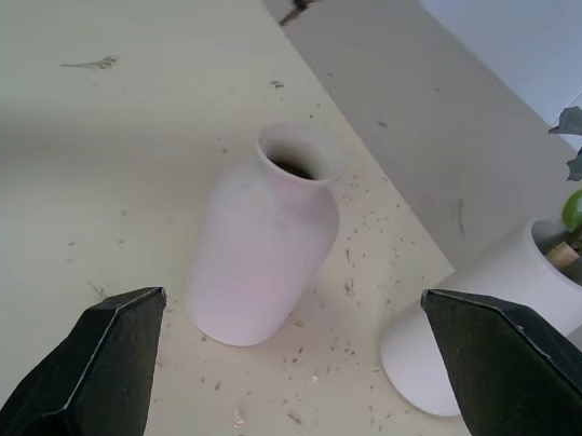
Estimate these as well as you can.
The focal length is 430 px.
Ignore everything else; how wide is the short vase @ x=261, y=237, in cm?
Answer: Around 7 cm, I'd say.
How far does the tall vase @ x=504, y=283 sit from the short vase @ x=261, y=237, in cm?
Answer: About 14 cm, straight-line.
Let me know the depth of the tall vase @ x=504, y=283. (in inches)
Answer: Close to 9 in.
